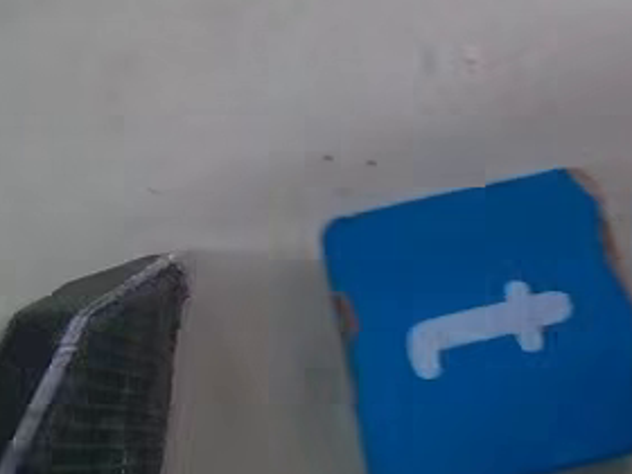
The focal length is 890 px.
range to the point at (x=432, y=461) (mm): 89
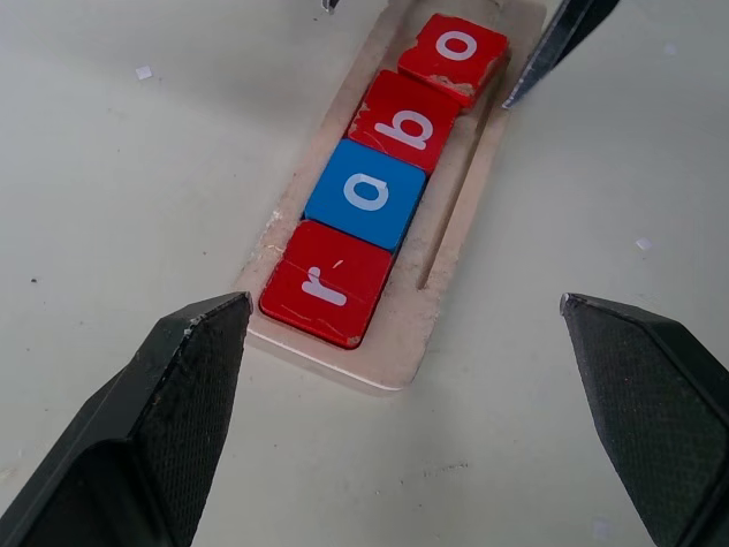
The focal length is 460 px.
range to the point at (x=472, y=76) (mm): 160
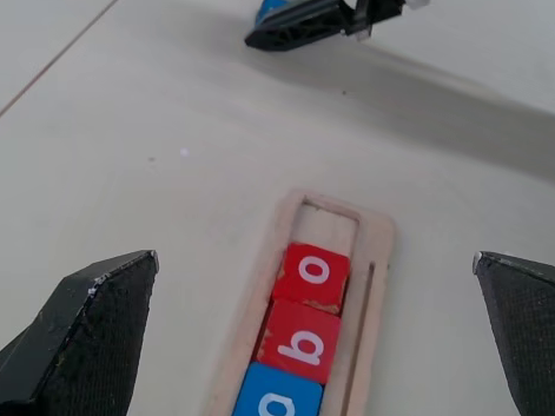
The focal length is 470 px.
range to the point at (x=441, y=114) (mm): 299
